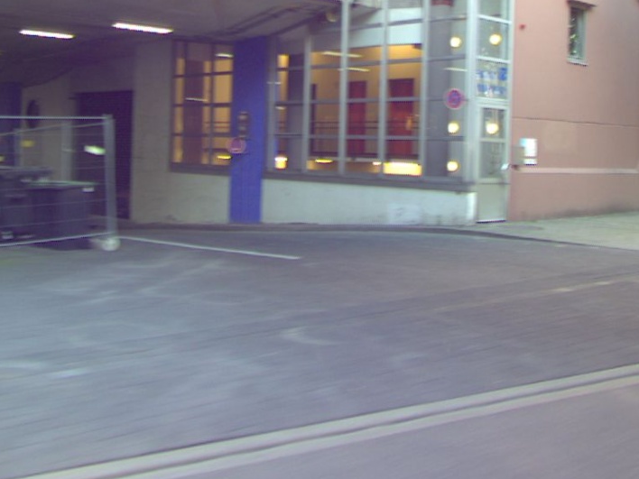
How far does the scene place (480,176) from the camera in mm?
18346

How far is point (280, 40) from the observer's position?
76.4 ft

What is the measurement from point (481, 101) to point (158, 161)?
34.8 ft

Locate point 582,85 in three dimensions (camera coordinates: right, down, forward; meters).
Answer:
(5.94, -3.40, 20.98)

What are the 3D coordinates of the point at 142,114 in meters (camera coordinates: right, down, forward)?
(-5.21, -3.52, 25.74)

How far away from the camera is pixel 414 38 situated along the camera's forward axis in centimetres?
2072

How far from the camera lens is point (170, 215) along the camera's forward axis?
25.0 metres

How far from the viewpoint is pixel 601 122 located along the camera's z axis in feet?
71.3

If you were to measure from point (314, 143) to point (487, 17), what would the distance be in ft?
21.3

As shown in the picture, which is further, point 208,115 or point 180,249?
point 208,115

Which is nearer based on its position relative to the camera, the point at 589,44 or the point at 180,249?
the point at 180,249

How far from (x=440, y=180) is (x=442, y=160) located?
2.07 metres

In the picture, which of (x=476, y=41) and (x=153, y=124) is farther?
(x=153, y=124)

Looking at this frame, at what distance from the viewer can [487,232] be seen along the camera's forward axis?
1726 centimetres

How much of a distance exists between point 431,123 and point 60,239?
975 centimetres

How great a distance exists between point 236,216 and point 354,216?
399 centimetres

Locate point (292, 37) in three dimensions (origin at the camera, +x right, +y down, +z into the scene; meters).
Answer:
(-0.72, -5.06, 23.05)

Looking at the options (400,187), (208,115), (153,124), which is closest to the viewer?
(400,187)

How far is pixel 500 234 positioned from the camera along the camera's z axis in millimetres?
16781

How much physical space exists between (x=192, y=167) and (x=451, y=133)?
6966 millimetres

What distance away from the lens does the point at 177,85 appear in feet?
92.9

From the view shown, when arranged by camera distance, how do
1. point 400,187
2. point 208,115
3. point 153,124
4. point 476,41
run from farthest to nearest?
point 208,115 → point 153,124 → point 400,187 → point 476,41

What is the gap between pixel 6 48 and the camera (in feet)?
87.0
